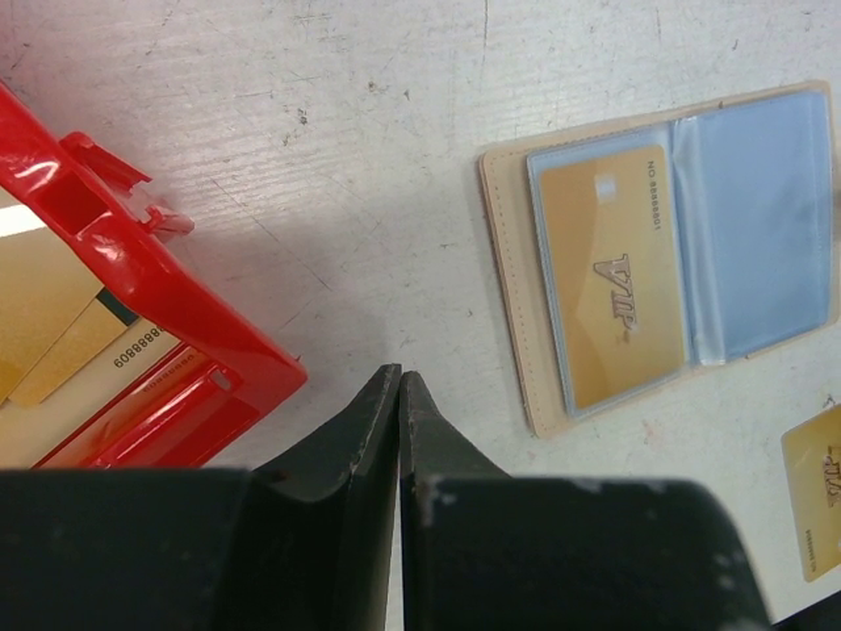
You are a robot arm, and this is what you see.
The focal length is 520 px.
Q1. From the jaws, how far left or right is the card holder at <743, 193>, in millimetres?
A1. 128 mm right

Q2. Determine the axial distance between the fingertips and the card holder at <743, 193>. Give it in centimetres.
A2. About 8.3 cm

